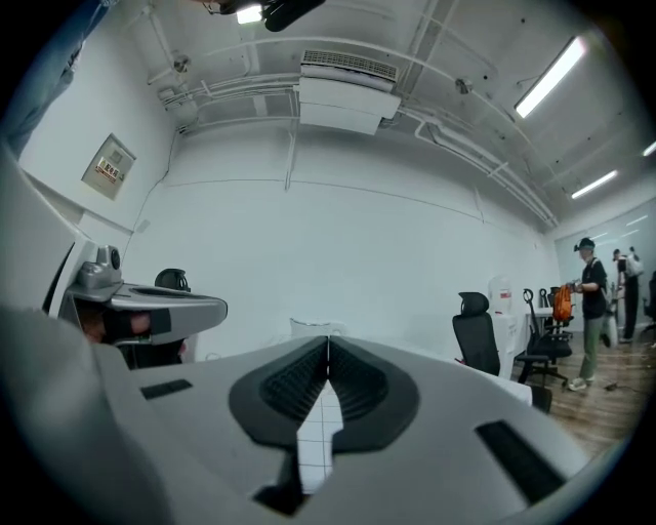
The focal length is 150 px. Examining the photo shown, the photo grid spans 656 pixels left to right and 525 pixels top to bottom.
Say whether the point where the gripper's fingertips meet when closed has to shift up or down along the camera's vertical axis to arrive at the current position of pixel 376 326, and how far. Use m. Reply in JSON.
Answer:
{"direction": "down", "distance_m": 0.403}

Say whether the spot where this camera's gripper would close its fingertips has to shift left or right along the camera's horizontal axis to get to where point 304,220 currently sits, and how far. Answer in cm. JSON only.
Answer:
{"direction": "left", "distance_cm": 16.9}

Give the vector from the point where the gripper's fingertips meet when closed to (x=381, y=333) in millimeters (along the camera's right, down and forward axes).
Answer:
(375, 453, 862)

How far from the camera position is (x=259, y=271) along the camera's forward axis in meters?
1.042

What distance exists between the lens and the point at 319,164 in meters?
1.324

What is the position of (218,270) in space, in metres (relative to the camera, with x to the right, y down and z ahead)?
(-0.820, 0.078, 1.023)

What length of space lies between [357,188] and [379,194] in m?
0.207

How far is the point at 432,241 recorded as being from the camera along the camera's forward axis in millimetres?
1212

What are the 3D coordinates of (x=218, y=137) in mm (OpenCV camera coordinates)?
(-1303, -1458, 1329)

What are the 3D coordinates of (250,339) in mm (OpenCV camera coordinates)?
(-532, 552, 933)

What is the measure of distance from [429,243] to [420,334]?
0.759m

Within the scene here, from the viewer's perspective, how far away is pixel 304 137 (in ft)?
4.577

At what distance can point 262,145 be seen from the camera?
1328 mm

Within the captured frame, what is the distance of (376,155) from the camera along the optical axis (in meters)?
1.402

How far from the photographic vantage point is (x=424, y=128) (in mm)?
1149

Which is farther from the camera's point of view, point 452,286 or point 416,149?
point 416,149

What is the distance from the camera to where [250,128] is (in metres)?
1.375

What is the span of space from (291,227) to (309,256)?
0.889ft

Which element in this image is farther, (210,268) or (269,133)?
(269,133)

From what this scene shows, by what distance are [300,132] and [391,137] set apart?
1.055 m

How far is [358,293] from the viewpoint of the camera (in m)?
1.050

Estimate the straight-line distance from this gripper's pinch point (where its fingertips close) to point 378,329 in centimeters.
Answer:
103.0

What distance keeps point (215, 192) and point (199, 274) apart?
75.5 cm

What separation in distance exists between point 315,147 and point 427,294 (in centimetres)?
171.8

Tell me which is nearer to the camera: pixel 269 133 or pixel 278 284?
pixel 278 284
